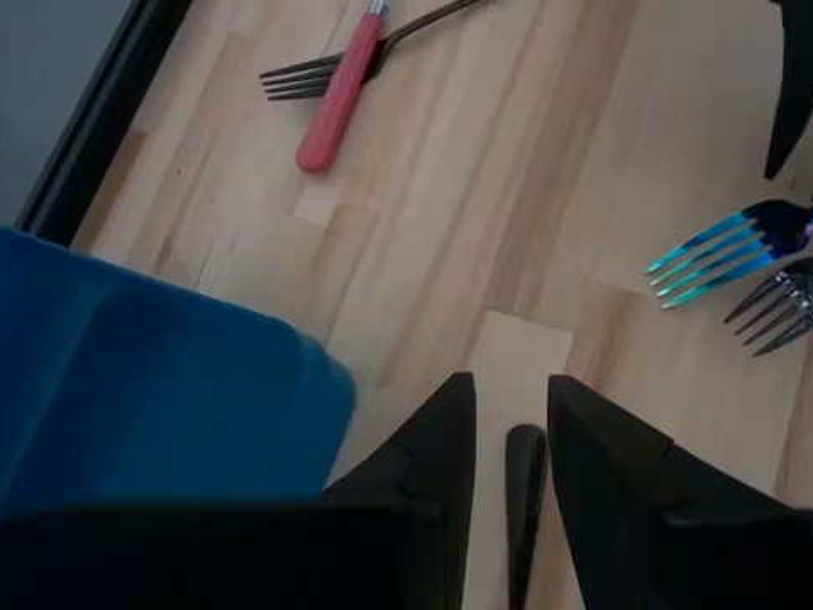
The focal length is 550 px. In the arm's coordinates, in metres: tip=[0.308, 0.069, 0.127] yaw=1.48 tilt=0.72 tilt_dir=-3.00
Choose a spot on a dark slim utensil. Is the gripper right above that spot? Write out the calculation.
Dark slim utensil: at (525, 492)
Going straight down, the gripper lands at: (564, 458)
Offset right in the image: about -0.017 m
Offset up in the image: about -0.014 m
Image right, in the arm's axes = (cos(yaw), sin(yaw)) = (cos(1.48), sin(1.48)) = (0.091, 0.996)
Image up, in the arm's axes = (-sin(yaw), cos(yaw)) = (-0.996, 0.091)
Move = offset right * image right + offset up * image up = -0.017 * (0.091, 0.996) + (-0.014) * (-0.996, 0.091) = (0.012, -0.018) m
New position = tip + move = (0.308, 0.069) + (0.012, -0.018) = (0.320, 0.051) m
Distance to move = sqrt(0.012^2 + (-0.018)^2) = 0.022 m
Lined up (within 0.02 m)? 0.022 >= 0.02, so no
